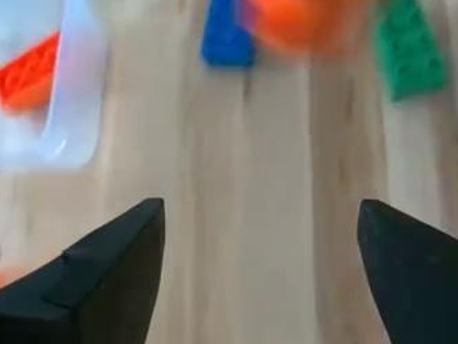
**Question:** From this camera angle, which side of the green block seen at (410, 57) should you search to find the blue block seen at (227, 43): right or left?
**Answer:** left

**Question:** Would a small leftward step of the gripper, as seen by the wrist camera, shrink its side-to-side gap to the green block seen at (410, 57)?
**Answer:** no

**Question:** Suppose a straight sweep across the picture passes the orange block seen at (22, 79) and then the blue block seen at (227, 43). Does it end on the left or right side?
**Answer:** right

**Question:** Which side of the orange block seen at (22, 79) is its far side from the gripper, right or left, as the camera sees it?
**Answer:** left

